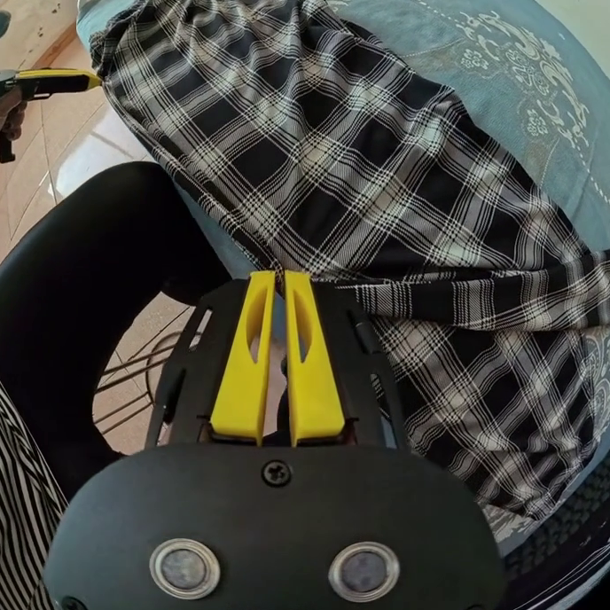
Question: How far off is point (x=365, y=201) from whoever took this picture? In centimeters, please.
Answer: around 20.1 centimeters

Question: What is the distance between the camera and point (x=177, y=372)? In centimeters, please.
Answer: around 7.0 centimeters

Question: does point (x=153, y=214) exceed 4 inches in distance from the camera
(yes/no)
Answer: yes

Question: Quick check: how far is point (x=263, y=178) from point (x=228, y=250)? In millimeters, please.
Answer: around 74 millimeters

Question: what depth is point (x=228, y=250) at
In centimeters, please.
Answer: around 22.2 centimeters

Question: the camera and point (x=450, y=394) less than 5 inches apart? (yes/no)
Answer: no

